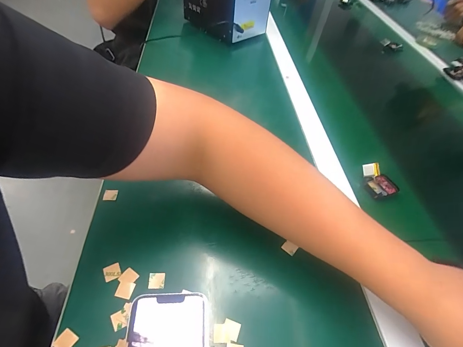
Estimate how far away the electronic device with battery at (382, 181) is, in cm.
37.5
